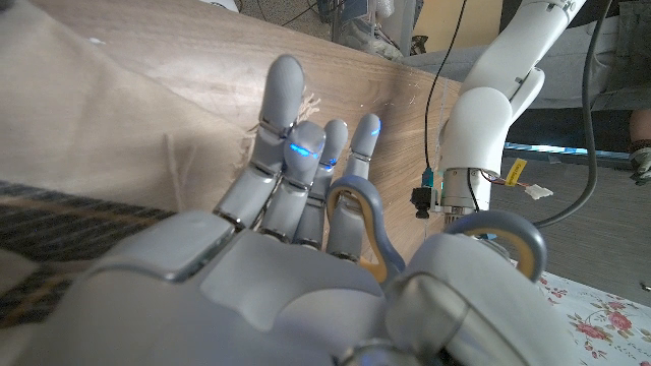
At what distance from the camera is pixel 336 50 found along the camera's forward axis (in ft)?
0.890

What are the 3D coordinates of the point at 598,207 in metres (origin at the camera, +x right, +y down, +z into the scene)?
(1.608, 0.096, 1.356)

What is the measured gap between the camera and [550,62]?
1.048m

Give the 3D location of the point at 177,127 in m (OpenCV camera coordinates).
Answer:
(-0.109, -0.042, 0.162)

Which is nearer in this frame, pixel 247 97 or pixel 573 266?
pixel 247 97

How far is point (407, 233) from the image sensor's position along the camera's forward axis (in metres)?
0.568

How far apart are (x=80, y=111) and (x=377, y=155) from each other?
0.344 m

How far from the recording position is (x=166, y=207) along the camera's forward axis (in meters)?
0.167

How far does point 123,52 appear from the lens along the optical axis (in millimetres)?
140

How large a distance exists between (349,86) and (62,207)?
0.283 metres

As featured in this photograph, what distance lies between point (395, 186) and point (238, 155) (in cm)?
34.1

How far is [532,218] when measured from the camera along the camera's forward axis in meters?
1.578

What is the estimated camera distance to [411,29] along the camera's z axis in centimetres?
141.1

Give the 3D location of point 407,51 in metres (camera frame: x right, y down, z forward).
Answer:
(0.491, -0.816, 1.435)

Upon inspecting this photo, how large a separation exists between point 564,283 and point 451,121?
3.405 feet

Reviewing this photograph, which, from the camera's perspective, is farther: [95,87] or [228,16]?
[228,16]

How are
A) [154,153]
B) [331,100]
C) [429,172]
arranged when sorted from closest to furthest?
[154,153], [331,100], [429,172]

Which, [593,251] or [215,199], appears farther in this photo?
[593,251]

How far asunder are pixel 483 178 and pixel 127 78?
0.347 metres

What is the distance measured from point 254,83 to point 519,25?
33.0cm

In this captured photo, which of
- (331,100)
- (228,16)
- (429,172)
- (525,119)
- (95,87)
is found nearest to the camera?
(95,87)

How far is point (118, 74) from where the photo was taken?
134mm

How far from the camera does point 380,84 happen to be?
354 mm
